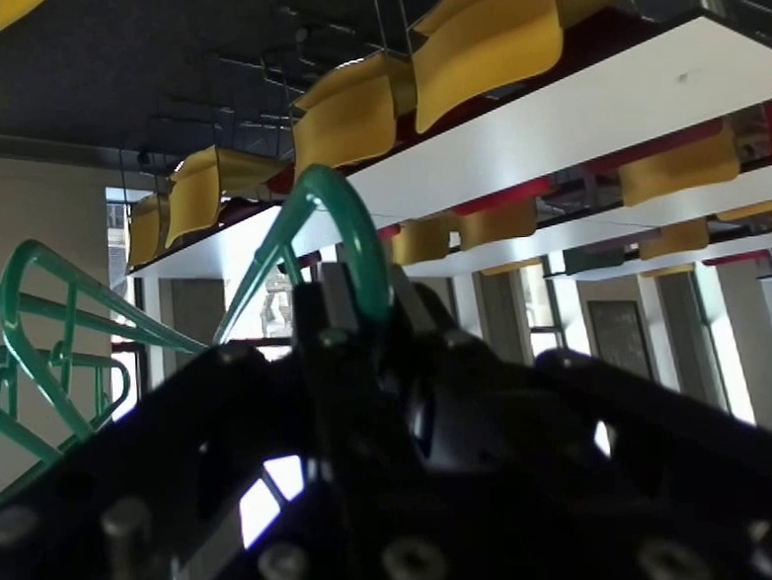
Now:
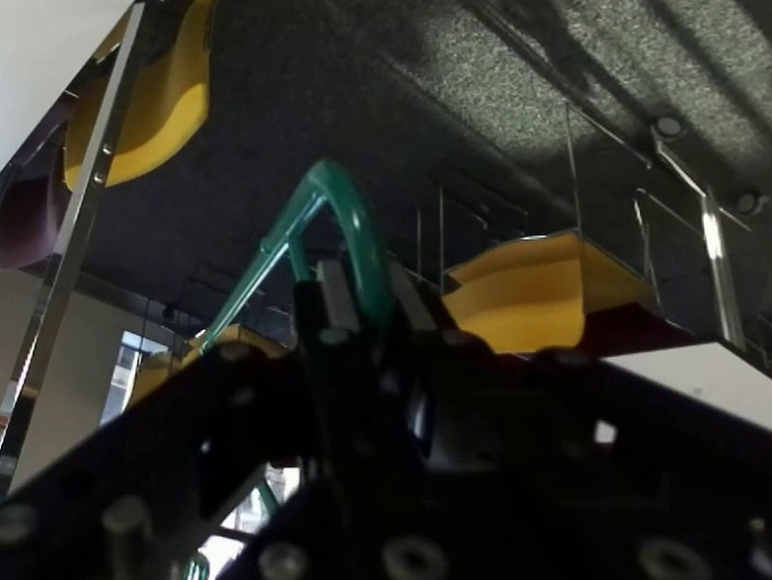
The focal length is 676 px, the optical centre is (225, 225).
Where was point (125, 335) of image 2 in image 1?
[107, 191]
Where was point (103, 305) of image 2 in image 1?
[77, 169]
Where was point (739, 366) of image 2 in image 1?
[727, 37]
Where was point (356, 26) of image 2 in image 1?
out of view
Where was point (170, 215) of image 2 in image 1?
[113, 53]
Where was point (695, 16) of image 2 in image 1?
out of view
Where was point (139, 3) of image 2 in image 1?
out of view
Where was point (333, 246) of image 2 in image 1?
[289, 39]
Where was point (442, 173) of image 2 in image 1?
out of view
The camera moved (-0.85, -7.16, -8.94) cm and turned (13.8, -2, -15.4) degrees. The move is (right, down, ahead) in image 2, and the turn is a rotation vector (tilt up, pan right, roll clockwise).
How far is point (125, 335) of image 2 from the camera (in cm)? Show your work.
In image 1: (107, 191)
Lens distortion: small
Without the rotation = (107, 191) rotated by (-13.8, 2, 15.4) degrees = (121, 326)
Shift in y = 326 − 335 = -9 px, too small to triangulate
Depth ≈ 422.3 cm
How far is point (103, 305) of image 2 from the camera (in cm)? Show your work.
In image 1: (77, 169)
Lens distortion: small
Without the rotation = (77, 169) rotated by (-13.8, 2, 15.4) degrees = (99, 296)
Shift in y = 296 − 305 = -9 px, too small to triangulate
Depth ≈ 420.4 cm
